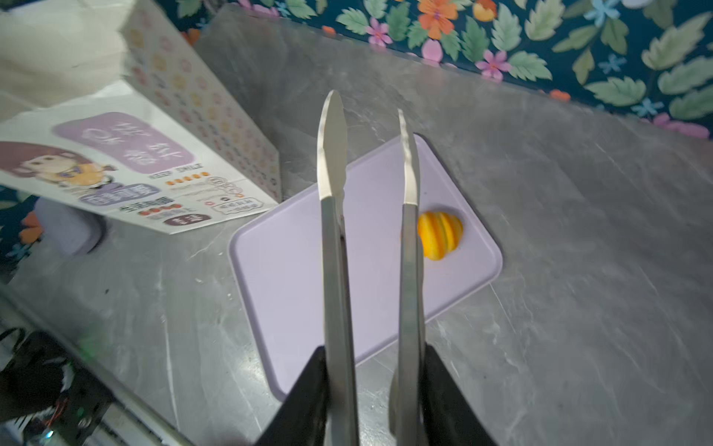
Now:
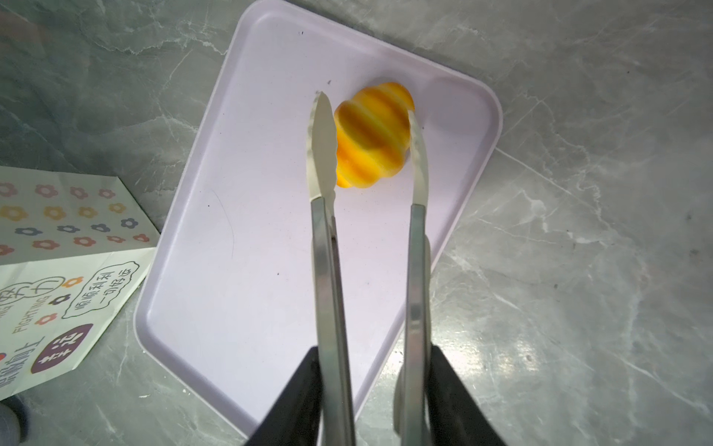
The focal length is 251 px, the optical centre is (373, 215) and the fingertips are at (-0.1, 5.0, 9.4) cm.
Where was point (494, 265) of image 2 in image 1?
[458, 344]
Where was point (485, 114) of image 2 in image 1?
[493, 264]
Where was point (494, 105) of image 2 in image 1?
[499, 263]
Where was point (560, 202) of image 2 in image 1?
[508, 333]
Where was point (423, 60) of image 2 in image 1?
[477, 219]
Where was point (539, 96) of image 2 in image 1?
[522, 273]
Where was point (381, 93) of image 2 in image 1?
[449, 219]
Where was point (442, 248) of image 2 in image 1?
[436, 315]
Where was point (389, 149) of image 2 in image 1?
[441, 249]
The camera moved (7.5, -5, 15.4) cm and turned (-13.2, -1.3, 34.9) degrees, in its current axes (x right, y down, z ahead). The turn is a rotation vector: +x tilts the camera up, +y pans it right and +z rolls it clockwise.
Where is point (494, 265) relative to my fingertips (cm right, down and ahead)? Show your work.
Same point in image 1: (458, 344)
Lens distortion: small, but non-square pixels can throw off triangulation
Estimated depth ≈ 21.2 cm
Right of the camera ≈ 10.2 cm
Down from the camera ≈ 4.0 cm
Offset = (right, down, depth) − fingertips = (10.2, 4.0, 21.2) − (-0.1, 5.0, 9.4) = (10.3, -1.0, 11.8) cm
Is that point where the fingertips would close? no
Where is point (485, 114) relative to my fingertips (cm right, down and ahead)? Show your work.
Same point in image 1: (493, 264)
Lens distortion: small, but non-square pixels can throw off triangulation
Estimated depth ≈ 20.8 cm
Right of the camera ≈ 9.2 cm
Down from the camera ≈ -7.8 cm
Offset = (right, down, depth) − fingertips = (9.2, -7.8, 20.8) − (-0.1, 5.0, 9.4) = (9.3, -12.8, 11.4) cm
Is that point where the fingertips would close? no
